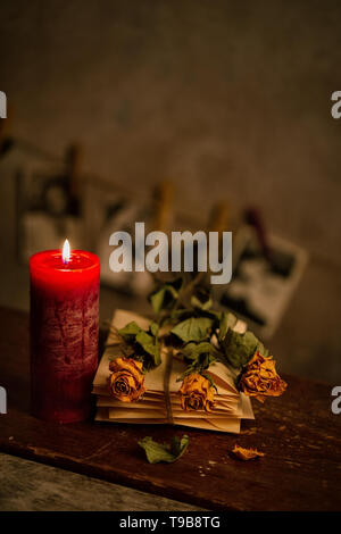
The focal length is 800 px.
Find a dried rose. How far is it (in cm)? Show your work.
Position in the image: (262, 378)
Edges: (249, 361), (274, 395)
Apparent size = √((274 − 249)² + (395 − 361)²) = 42 px
True size ≈ 4.1 cm
Distance from the camera = focal length × true size ÷ apparent size = 800 × 4.1 ÷ 42 = 78.1 cm
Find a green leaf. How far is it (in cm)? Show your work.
Position in the image: (164, 449)
Edges: (144, 450), (188, 445)
Apparent size = √((188 − 144)² + (450 − 445)²) = 44 px
True size ≈ 4.2 cm
Distance from the camera = focal length × true size ÷ apparent size = 800 × 4.2 ÷ 44 = 76.4 cm
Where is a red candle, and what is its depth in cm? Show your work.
Position in the image: (64, 333)
Edges: (61, 422), (66, 242)
Apparent size = √((66 − 61)² + (422 − 242)²) = 180 px
True size ≈ 17.8 cm
Distance from the camera = focal length × true size ÷ apparent size = 800 × 17.8 ÷ 180 = 79.1 cm
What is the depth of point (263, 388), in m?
0.780
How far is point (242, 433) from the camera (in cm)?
82.2
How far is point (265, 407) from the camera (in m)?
0.873
